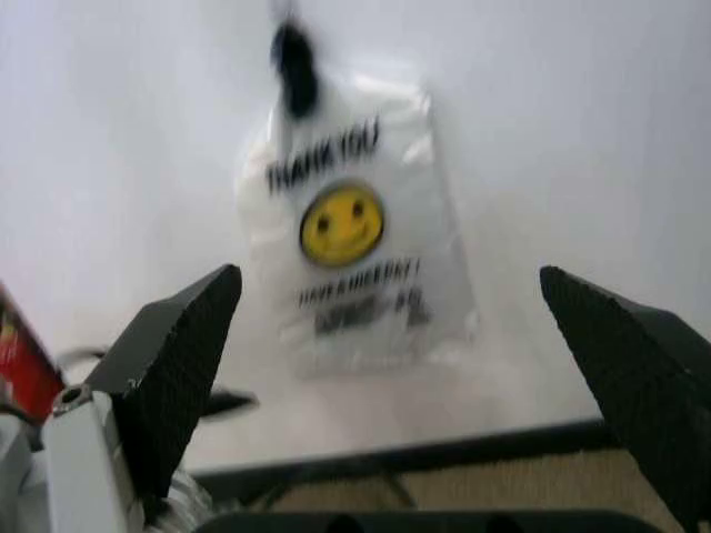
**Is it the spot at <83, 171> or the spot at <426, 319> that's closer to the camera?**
The spot at <426, 319> is the nearer one.

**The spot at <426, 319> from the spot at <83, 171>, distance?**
I get 61.4 cm.

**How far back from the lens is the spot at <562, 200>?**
The camera is 47.7 cm from the spot at <562, 200>.

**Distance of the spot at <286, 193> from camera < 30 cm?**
nope

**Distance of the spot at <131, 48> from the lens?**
Maybe 52.7 cm.

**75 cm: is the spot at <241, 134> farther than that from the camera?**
nope

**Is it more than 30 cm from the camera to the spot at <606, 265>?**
yep

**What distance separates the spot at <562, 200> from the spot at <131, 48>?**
63.4 cm

